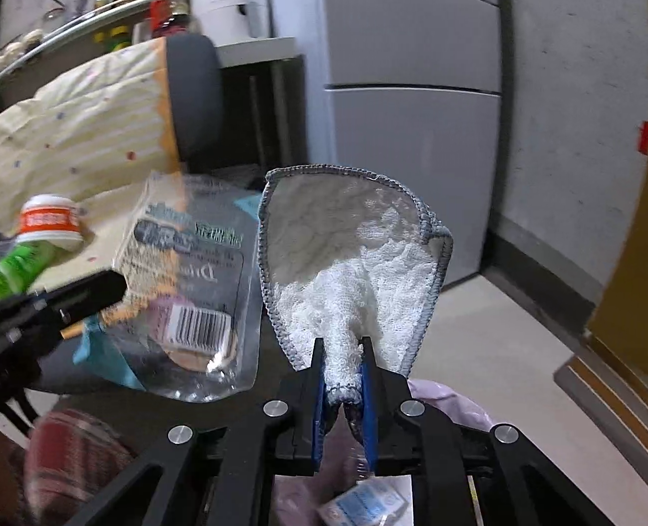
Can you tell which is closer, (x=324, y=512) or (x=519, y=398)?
(x=324, y=512)

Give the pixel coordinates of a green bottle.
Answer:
(20, 267)

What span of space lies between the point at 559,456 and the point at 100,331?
0.781 metres

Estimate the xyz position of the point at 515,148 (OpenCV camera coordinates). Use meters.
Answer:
(0.563, -0.347, 0.745)

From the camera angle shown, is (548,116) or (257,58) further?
(548,116)

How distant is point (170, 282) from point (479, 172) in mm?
816

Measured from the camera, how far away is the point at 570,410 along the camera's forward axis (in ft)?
1.625

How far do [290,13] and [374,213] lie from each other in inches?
28.73

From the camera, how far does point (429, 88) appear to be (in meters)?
0.566

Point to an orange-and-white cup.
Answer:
[47, 224]

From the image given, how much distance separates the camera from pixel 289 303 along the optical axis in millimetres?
137

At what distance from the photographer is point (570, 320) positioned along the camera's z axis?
69.1cm

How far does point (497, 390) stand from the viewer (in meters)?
0.601

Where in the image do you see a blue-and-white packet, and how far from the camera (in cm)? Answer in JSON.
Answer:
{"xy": [360, 512], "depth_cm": 31.2}

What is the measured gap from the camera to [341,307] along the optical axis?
0.125 metres

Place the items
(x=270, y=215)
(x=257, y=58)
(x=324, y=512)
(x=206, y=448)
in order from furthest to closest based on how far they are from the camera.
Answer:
(x=257, y=58), (x=324, y=512), (x=270, y=215), (x=206, y=448)

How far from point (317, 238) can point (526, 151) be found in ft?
2.875

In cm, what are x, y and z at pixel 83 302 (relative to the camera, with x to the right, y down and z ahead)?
(-10.9, 1.6, 10.7)

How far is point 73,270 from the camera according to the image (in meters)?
0.330

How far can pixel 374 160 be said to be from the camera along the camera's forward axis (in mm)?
609
